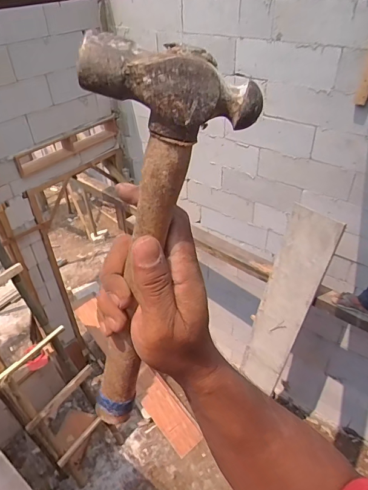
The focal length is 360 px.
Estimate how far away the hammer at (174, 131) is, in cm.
27.4
